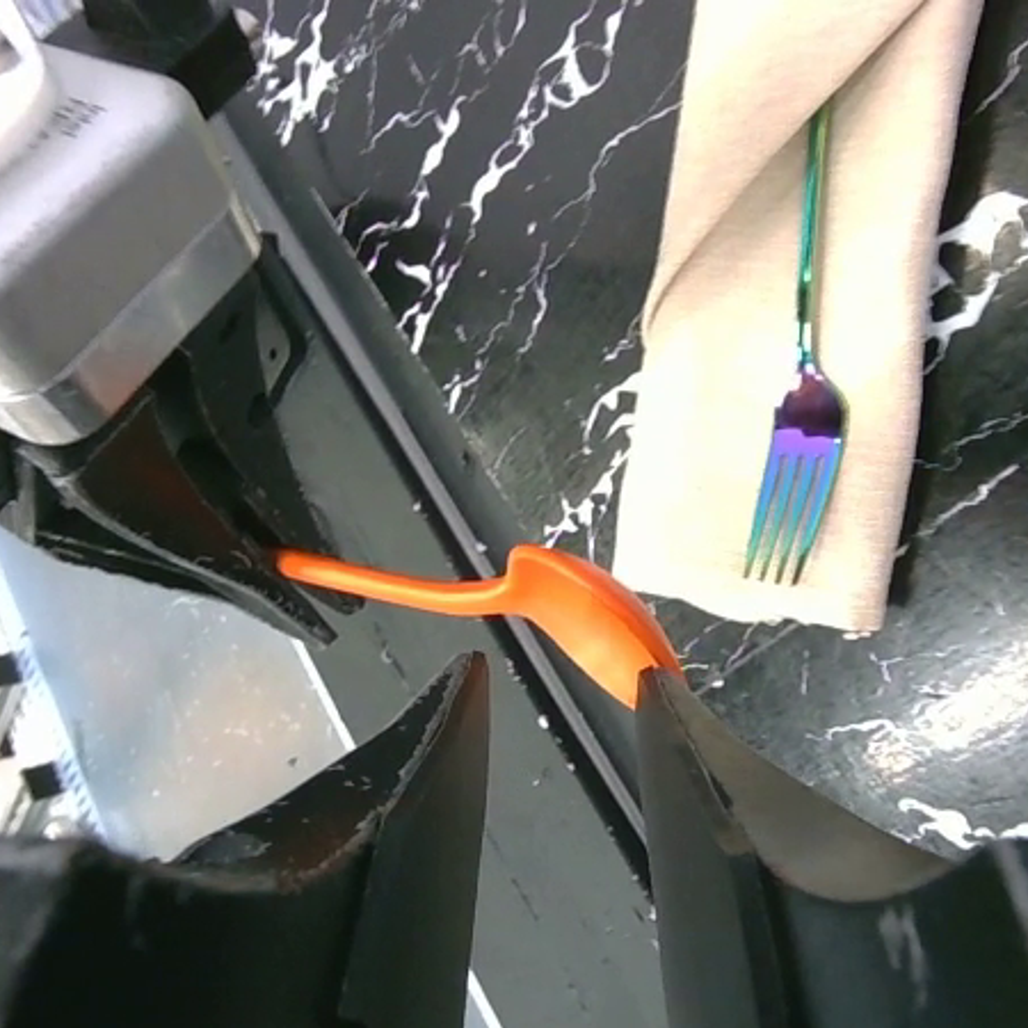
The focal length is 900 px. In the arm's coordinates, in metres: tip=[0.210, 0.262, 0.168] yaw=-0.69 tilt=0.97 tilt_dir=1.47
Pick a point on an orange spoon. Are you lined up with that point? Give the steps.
Orange spoon: at (597, 622)
Going straight down, the gripper lands at: (612, 656)
Error right in the image ~ -0.002 m
Error up in the image ~ 0.006 m
Image right, in the arm's axes = (cos(yaw), sin(yaw)) = (cos(-0.69), sin(-0.69)) = (0.771, -0.637)
Image up, in the arm's axes = (-sin(yaw), cos(yaw)) = (0.637, 0.771)
Move = error right * image right + error up * image up = -0.002 * (0.771, -0.637) + 0.006 * (0.637, 0.771) = (0.002, 0.006) m
Goal = tip + move = (0.210, 0.262) + (0.002, 0.006) = (0.212, 0.268) m
Length of the move = sqrt(0.002**2 + 0.006**2) = 0.006 m
Lined up (within 0.02 m)? 0.006 < 0.02, so yes
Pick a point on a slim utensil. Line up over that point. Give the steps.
Slim utensil: at (807, 446)
Going straight down, the gripper lands at: (612, 656)
Error right in the image ~ -0.018 m (measured in the arm's xy plane; from this camera angle, the point appears right of the landing spot)
Error up in the image ~ 0.039 m
Image right, in the arm's axes = (cos(yaw), sin(yaw)) = (cos(-0.69), sin(-0.69)) = (0.771, -0.637)
Image up, in the arm's axes = (-sin(yaw), cos(yaw)) = (0.637, 0.771)
Move = error right * image right + error up * image up = -0.018 * (0.771, -0.637) + 0.039 * (0.637, 0.771) = (0.011, 0.042) m
Goal = tip + move = (0.210, 0.262) + (0.011, 0.042) = (0.221, 0.304) m
Length of the move = sqrt(0.011**2 + 0.042**2) = 0.043 m
Already lined up (within 0.02 m)? 0.043 >= 0.02, so no
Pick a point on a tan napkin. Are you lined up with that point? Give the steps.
Tan napkin: at (766, 58)
Going straight down, the gripper lands at: (612, 656)
Error right in the image ~ -0.027 m (measured in the arm's xy plane; from this camera angle, the point appears right of the landing spot)
Error up in the image ~ 0.145 m
Image right, in the arm's axes = (cos(yaw), sin(yaw)) = (cos(-0.69), sin(-0.69)) = (0.771, -0.637)
Image up, in the arm's axes = (-sin(yaw), cos(yaw)) = (0.637, 0.771)
Move = error right * image right + error up * image up = -0.027 * (0.771, -0.637) + 0.145 * (0.637, 0.771) = (0.072, 0.129) m
Goal = tip + move = (0.210, 0.262) + (0.072, 0.129) = (0.282, 0.391) m
Length of the move = sqrt(0.072**2 + 0.129**2) = 0.148 m
Lined up (within 0.02 m)? 0.148 >= 0.02, so no
